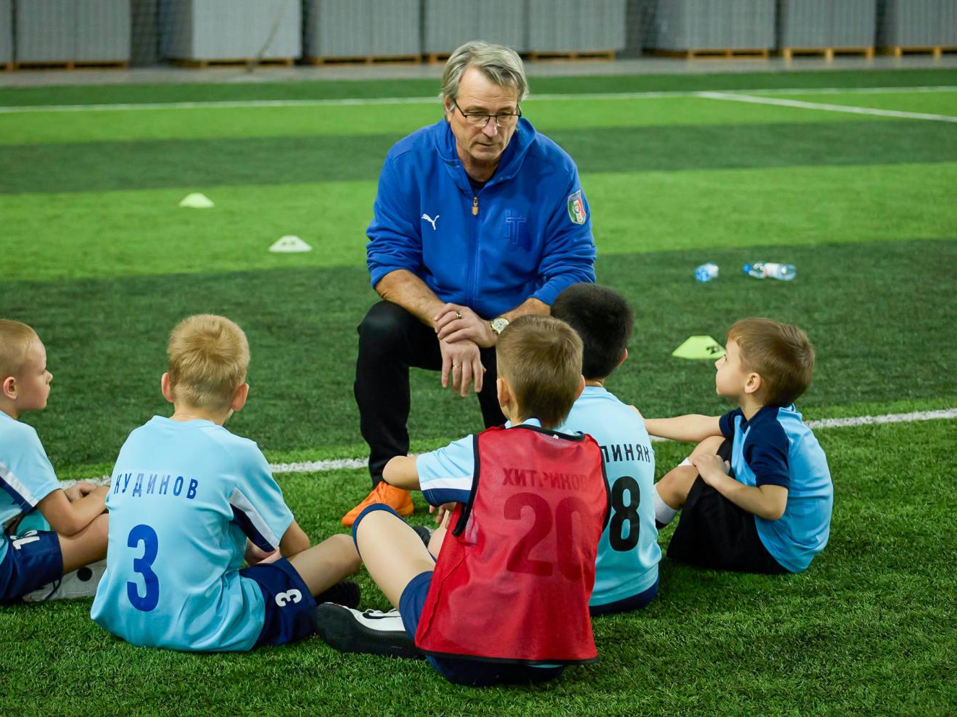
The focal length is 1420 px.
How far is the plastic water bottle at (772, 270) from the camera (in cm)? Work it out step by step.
Edge pixels: (742, 269), (796, 273)
Real span ~ 30.6 cm
Span in pixels = sqrt((796 - 742)**2 + (273 - 269)**2) = 54 px
Depth = focal length * real span / span in pixels = 1420 * 30.6 / 54 = 804.7 cm
